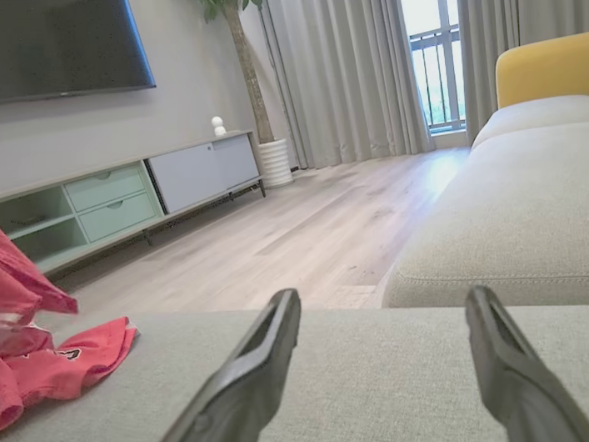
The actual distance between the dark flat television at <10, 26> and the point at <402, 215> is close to 2.02 m.
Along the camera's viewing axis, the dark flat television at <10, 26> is 2.22 m out.
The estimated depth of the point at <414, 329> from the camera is 0.33 m.
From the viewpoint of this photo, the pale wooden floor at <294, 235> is 2.07 m away.
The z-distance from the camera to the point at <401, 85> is 3.53 m.
